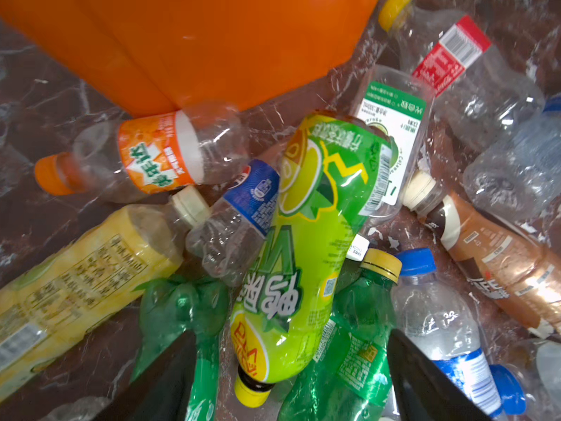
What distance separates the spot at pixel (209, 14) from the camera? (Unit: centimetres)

13.6 cm from the camera.

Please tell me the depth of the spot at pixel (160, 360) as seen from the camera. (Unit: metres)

It's roughly 0.078 m from the lens.

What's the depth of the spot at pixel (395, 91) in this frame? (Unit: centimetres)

Around 20.1 cm.

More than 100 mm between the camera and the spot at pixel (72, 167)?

yes

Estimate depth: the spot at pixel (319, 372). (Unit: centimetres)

I'd say 17.7 cm.

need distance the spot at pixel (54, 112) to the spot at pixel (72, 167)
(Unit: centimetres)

Roughly 10.7 cm in a straight line.

